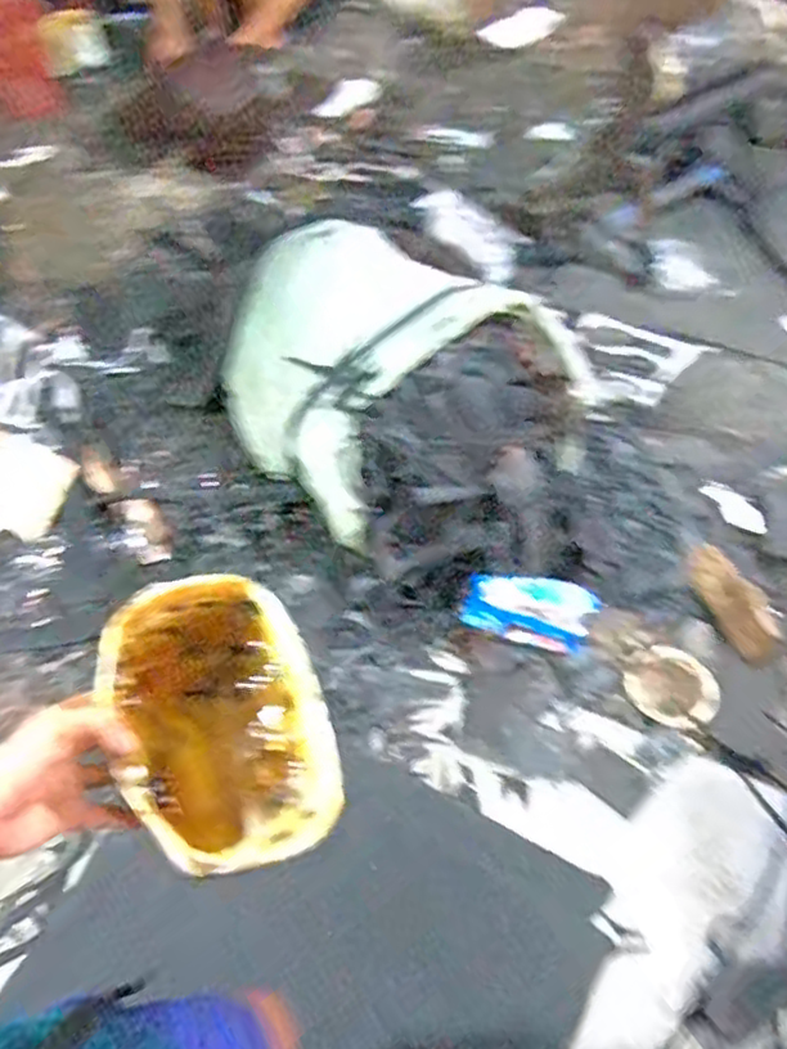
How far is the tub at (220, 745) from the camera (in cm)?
57.5
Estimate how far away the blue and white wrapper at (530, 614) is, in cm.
144.0
